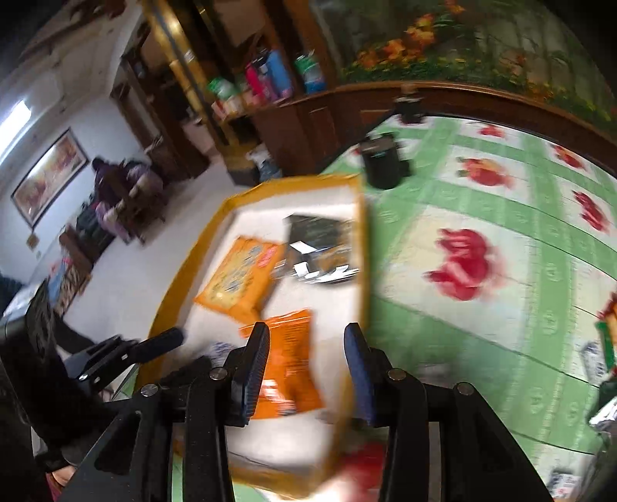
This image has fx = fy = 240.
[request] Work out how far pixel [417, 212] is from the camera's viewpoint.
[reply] Roughly 9.5 inches
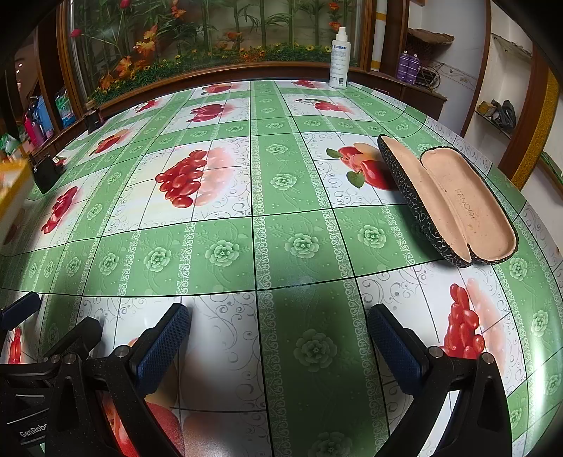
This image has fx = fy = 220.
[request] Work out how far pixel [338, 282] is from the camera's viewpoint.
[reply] Roughly 4.9 inches
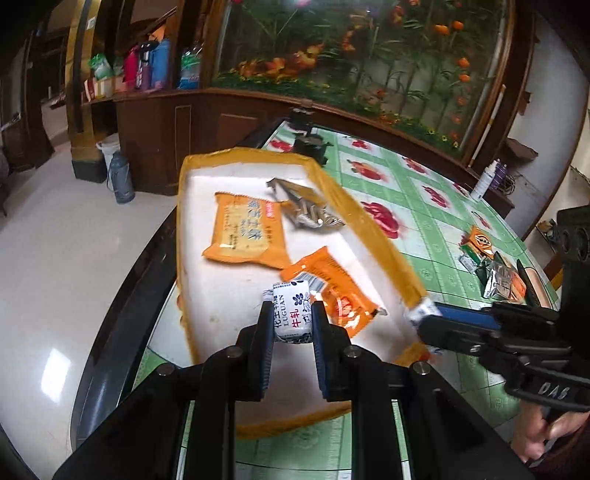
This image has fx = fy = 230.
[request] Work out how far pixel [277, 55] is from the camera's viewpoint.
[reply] Roughly 36.5 inches
